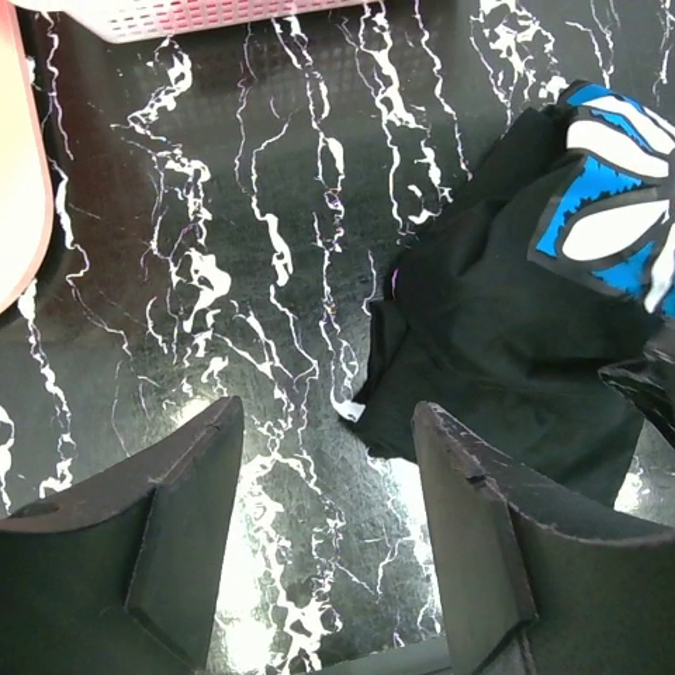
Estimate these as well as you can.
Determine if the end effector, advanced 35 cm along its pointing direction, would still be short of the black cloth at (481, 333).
No
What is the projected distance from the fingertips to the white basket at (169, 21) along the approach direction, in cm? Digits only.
31.7
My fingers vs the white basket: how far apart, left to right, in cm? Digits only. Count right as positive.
-11.2
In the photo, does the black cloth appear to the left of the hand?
No
